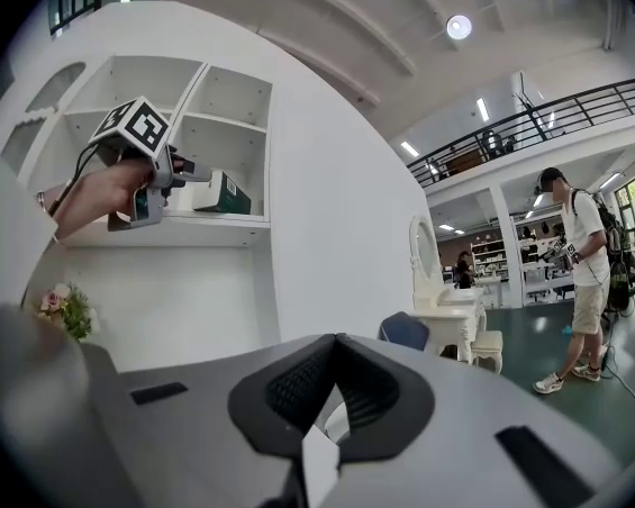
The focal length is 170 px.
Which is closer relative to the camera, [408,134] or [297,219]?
[297,219]

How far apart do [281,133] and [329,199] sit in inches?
17.16

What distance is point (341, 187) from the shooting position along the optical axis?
0.954m

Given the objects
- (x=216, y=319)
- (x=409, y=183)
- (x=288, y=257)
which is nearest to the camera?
(x=216, y=319)

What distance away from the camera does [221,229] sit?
0.397 meters

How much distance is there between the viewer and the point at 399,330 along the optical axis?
94.1 centimetres

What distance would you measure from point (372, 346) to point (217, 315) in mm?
590

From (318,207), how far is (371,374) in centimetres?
81.4

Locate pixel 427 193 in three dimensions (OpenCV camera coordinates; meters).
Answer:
(2.603, -1.450, 3.445)

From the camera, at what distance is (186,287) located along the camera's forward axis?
482 mm

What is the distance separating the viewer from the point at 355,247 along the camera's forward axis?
0.936 m

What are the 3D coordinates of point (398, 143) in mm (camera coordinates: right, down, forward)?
(2536, -3588, 4528)

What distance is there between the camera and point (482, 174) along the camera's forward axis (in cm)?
229.5

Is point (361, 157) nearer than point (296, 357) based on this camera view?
No

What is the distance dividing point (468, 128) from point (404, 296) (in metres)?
5.789

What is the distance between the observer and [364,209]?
3.447 ft

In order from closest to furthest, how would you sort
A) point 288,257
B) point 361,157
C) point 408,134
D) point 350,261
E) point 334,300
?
1. point 288,257
2. point 334,300
3. point 350,261
4. point 361,157
5. point 408,134

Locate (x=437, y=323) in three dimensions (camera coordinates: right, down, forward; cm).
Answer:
(82.2, 48.5, 96.3)

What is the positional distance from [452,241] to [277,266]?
8.726m

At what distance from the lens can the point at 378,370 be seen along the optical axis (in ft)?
0.224

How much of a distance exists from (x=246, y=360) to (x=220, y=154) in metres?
0.676

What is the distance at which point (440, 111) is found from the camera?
122.94 inches

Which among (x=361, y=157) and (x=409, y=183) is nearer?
(x=361, y=157)
